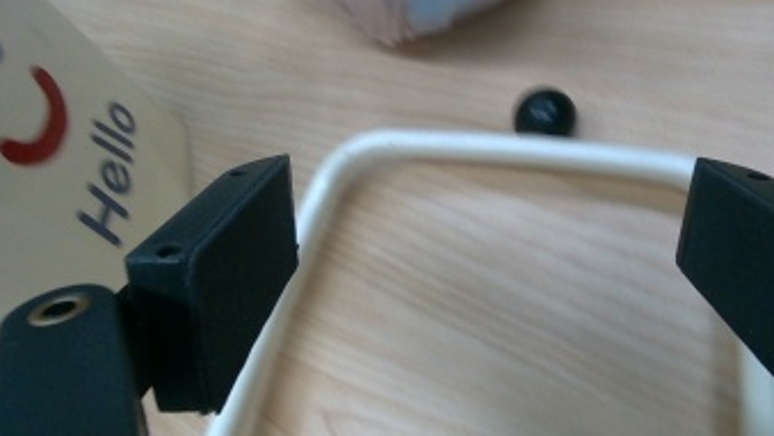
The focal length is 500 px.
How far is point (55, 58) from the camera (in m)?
0.192
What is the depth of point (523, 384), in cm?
16.0
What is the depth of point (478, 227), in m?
0.194
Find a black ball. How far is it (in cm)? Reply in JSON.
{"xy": [544, 117], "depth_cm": 18.8}
